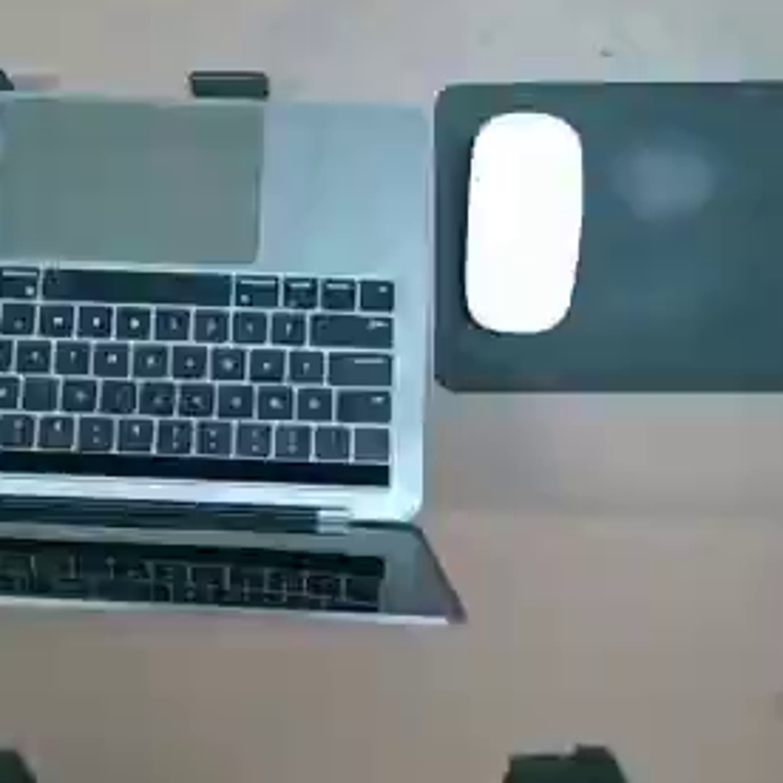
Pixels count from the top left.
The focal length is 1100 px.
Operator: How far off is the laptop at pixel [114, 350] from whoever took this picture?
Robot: Maybe 0.533 m.
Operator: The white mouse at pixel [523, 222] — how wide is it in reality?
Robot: Roughly 0.056 m.
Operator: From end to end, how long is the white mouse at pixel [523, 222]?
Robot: I'd put the white mouse at pixel [523, 222] at 0.114 m.
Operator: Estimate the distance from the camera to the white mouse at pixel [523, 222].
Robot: Looks like 0.561 m.
